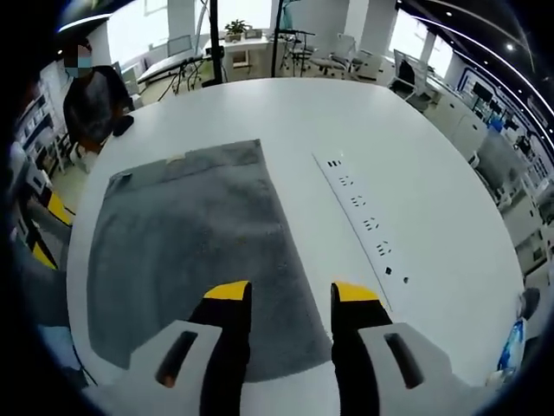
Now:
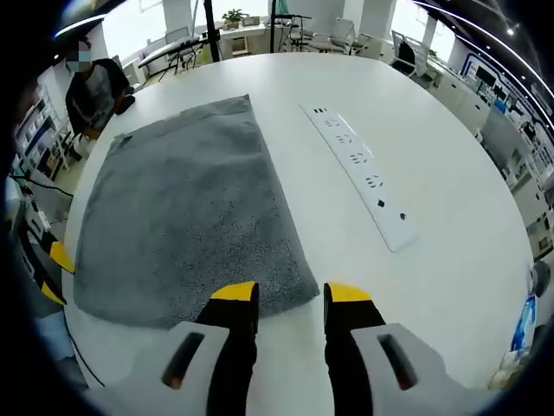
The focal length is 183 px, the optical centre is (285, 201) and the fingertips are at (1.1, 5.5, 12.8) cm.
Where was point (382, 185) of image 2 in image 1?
[390, 251]
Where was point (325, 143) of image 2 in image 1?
[339, 207]
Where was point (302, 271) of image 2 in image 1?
[317, 339]
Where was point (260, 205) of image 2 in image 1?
[280, 286]
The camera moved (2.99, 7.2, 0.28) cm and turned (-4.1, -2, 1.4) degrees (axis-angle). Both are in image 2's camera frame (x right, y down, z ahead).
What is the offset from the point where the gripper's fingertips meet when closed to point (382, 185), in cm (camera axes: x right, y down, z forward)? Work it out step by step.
Same point in image 1: (390, 251)
Lens distortion: too large to triangulate
Depth ≈ 21.6 cm
Right of the camera ≈ 12.7 cm
Down from the camera ≈ -2.1 cm
Offset = (right, down, depth) - fingertips = (12.7, -2.1, 21.6) - (1.1, 5.5, 12.8) = (11.6, -7.6, 8.8) cm
Would the fingertips close on that exact spot? no
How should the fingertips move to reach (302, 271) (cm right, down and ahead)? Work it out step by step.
Same point in image 1: (317, 339)
Lens distortion: too large to triangulate
Depth ≈ 16.1 cm
Right of the camera ≈ 1.6 cm
Down from the camera ≈ 6.5 cm
Offset = (right, down, depth) - fingertips = (1.6, 6.5, 16.1) - (1.1, 5.5, 12.8) = (0.5, 1.0, 3.3) cm
Would the fingertips close on that exact spot? no
